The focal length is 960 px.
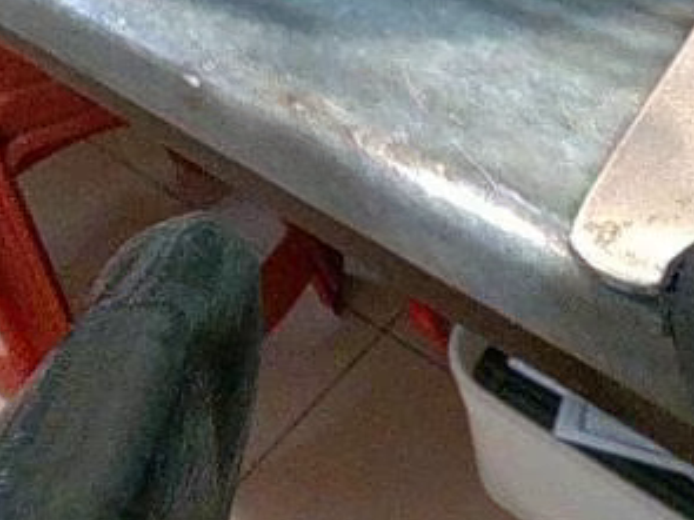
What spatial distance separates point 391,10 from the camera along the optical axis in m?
0.153

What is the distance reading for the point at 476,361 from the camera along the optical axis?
0.641m

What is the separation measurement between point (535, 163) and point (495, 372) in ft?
1.704

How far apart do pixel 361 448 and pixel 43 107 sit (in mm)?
422

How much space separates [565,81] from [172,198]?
93.7cm

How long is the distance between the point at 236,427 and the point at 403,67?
7.3cm

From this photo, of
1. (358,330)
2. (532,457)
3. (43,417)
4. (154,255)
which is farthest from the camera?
(358,330)

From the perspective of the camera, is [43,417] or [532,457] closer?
[43,417]

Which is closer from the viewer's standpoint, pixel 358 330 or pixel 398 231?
pixel 398 231

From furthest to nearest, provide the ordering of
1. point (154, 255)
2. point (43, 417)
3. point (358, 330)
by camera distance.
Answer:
point (358, 330) → point (154, 255) → point (43, 417)

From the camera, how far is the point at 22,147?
614mm

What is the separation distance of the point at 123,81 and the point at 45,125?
469mm

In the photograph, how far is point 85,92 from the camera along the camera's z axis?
18.5 centimetres

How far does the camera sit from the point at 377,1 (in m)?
0.155

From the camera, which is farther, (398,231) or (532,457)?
(532,457)

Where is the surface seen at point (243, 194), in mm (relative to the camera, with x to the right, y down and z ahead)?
(-18, -12, 162)

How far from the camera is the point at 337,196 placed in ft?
0.464

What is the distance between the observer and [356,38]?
14.9cm

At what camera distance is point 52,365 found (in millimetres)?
72

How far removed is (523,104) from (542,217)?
0.022 m

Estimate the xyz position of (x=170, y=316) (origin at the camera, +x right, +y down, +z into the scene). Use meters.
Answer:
(-0.014, 0.004, 0.078)

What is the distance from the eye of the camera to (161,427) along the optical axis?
0.067 m

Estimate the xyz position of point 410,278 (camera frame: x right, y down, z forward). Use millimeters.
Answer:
(9, 3, 141)
